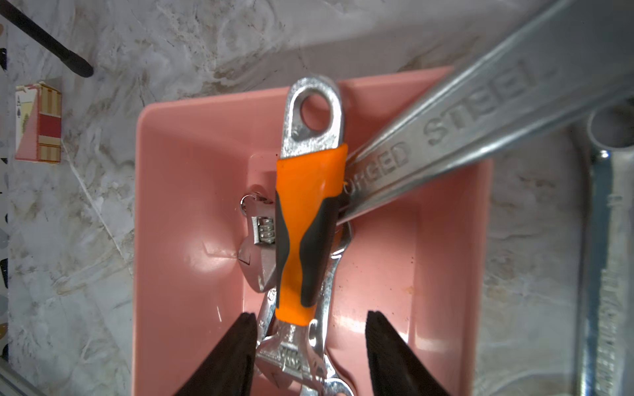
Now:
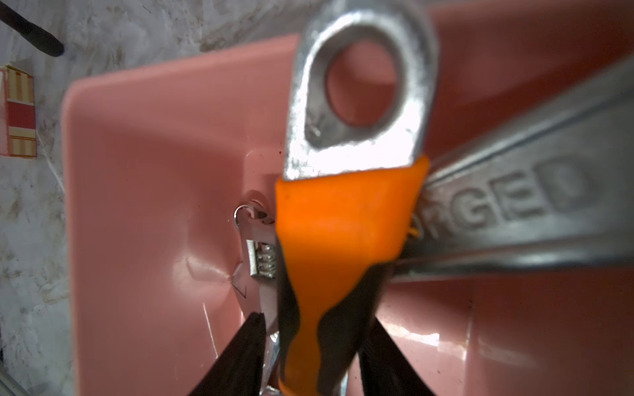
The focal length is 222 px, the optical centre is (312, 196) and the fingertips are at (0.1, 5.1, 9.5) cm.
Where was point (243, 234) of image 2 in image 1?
[249, 213]
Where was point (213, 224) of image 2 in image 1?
[225, 211]
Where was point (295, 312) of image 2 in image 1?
[287, 239]
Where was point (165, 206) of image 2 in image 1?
[196, 193]
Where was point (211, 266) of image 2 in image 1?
[222, 244]
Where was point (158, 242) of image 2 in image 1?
[189, 220]
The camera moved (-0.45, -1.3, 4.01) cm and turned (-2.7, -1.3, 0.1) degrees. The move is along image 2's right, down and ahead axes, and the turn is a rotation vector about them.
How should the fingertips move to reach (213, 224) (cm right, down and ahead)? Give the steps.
In image 1: (225, 211)
Lens distortion: small
Corrected for the turn = (225, 211) rotated by (2.7, 1.3, -0.1) degrees = (231, 201)
Disparity in y = 201 - 224 = -23 px
Pixels from centre = 201 - 196 = 5 px
Depth = (focal length × move down - pixels from centre × move ahead) / disparity = (222 × (-1.3) - 5 × 4.01) / (-23) = (-288.6 - 20.05) / (-23) = -308.65 / (-23) = 13.4 cm
Right of the camera = (x - centre x) × depth / focal length = (213 - 312) × 13.4 / 222 = -6.0 cm
Down from the camera = (y - centre y) × depth / focal length = (224 - 196) × 13.4 / 222 = 1.7 cm
Offset = (right, down, depth) - fingertips = (-6.0, 1.7, 13.4) - (0.1, 5.1, 9.5) = (-6.1, -3.4, 3.9) cm
If I closed now, would that point be between the fingertips? no
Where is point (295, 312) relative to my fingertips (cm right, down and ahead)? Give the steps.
In image 1: (287, 239)
Lens distortion: small
Corrected for the turn = (287, 239) rotated by (2.7, 1.3, -0.1) degrees = (292, 228)
Disparity in y = 228 - 312 = -84 px
Pixels from centre = 228 - 196 = 32 px
Depth = (focal length × move down - pixels from centre × move ahead) / disparity = (222 × (-1.3) - 32 × 4.01) / (-84) = (-288.6 - 128.32) / (-84) = -416.92 / (-84) = 5.0 cm
Right of the camera ≈ -0.4 cm
Down from the camera ≈ 2.4 cm
Offset = (right, down, depth) - fingertips = (-0.4, 2.4, 5.0) - (0.1, 5.1, 9.5) = (-0.5, -2.7, -4.5) cm
If I closed now, would that point be between the fingertips? no
